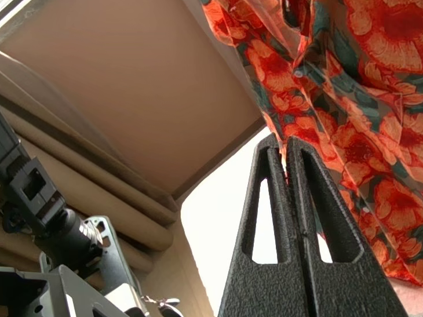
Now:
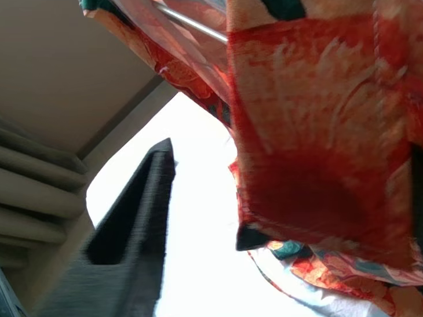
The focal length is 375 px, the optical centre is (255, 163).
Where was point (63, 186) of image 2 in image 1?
[158, 220]
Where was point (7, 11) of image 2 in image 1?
[139, 71]
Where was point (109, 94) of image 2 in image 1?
[205, 144]
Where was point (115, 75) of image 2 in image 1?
[211, 128]
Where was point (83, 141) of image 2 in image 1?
[179, 183]
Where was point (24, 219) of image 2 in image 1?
[123, 245]
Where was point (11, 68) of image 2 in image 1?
[135, 115]
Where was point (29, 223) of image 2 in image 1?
[127, 248]
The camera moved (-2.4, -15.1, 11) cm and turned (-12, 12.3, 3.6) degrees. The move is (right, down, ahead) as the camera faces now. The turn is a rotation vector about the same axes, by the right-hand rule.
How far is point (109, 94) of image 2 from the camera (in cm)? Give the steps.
In image 1: (205, 144)
Lens distortion: small
With the camera's turn undone = (205, 144) rotated by (12, -12.3, -3.6) degrees = (112, 66)
Shift in y = 66 - 94 = -28 px
Pixels from centre = 66 - 163 = -97 px
Depth = (focal length * move down - pixels from centre * move ahead) / shift = (375 * (-15.1) - (-97) * 11) / (-28) = (-5662.5 - (-1067)) / (-28) = -4595.5 / (-28) = 164.1 cm
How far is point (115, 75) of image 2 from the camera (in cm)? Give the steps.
In image 1: (211, 128)
Lens distortion: small
With the camera's turn undone = (211, 128) rotated by (12, -12.3, -3.6) degrees = (117, 48)
Shift in y = 48 - 75 = -27 px
Pixels from centre = 48 - 163 = -115 px
Depth = (focal length * move down - pixels from centre * move ahead) / shift = (375 * (-15.1) - (-115) * 11) / (-27) = (-5662.5 - (-1265)) / (-27) = -4397.5 / (-27) = 162.9 cm
